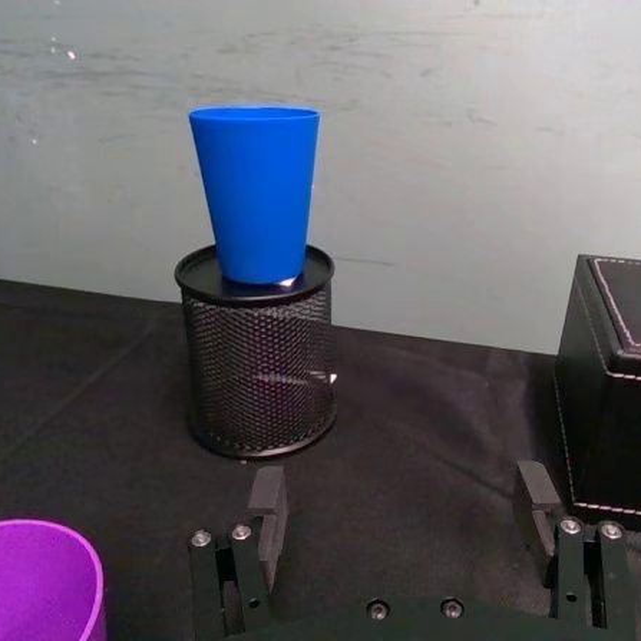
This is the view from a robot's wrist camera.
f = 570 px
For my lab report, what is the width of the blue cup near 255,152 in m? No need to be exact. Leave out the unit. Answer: 0.05
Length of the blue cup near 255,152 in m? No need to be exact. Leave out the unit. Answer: 0.09
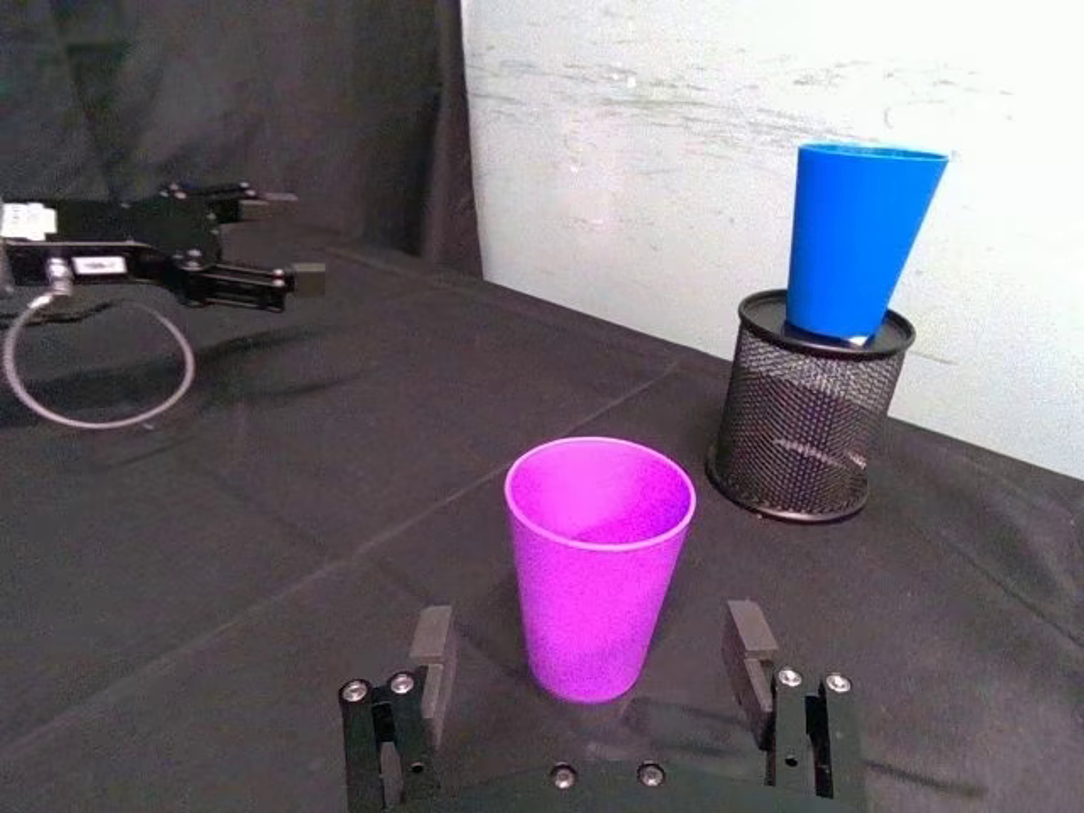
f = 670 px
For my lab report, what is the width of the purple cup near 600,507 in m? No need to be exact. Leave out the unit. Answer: 0.05
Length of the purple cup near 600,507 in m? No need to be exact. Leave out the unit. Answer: 0.09
